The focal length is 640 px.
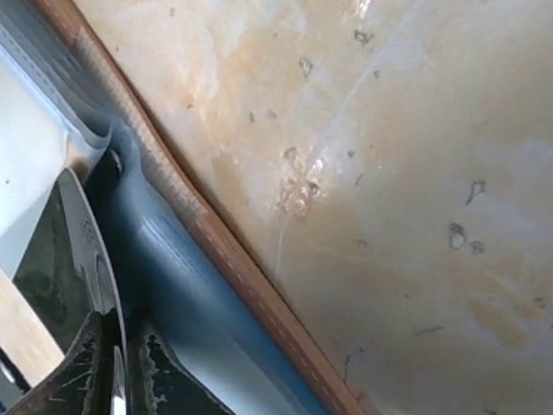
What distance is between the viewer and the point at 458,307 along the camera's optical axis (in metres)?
0.089

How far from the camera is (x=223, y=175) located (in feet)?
0.366

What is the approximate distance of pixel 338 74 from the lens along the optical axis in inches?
3.38

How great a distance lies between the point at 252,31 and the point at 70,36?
0.047m

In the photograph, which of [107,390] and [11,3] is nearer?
[107,390]

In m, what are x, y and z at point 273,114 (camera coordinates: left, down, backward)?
(0.001, -0.014, -0.097)

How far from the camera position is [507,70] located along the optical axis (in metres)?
0.071

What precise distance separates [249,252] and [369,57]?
0.046 meters

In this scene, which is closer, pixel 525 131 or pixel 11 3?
pixel 525 131

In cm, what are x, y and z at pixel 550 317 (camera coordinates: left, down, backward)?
(-3.1, 1.3, -8.1)

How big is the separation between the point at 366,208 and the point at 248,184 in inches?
0.90

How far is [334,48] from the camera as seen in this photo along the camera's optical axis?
0.277 feet

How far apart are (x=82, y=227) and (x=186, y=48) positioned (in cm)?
5.3

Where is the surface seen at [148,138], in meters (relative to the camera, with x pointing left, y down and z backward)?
(0.024, -0.013, -0.118)

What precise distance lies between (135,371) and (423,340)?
44 mm

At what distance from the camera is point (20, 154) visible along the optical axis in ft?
0.474

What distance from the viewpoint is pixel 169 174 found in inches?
4.64

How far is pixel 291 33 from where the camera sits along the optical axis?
8.8 centimetres

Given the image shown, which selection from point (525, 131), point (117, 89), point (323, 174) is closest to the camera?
point (525, 131)

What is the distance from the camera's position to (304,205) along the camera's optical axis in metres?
0.101

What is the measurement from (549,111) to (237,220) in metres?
0.057

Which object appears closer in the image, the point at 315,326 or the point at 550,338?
the point at 550,338

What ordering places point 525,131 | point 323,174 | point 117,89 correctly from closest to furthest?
point 525,131 < point 323,174 < point 117,89
